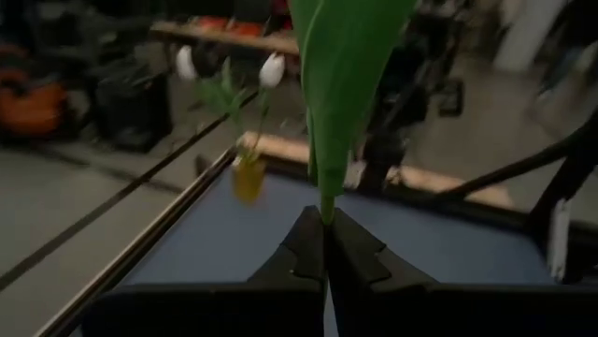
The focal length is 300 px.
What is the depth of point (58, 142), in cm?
235.3
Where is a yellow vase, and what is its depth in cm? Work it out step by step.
Location: (248, 165)
Edge pixels: (249, 155), (249, 203)
Apparent size = 203 - 155 = 48 px
True size: about 10.7 cm
Depth = focal length * true size / apparent size = 300 * 10.7 / 48 = 66.9 cm
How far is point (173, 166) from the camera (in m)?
2.254
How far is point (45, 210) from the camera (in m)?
1.733
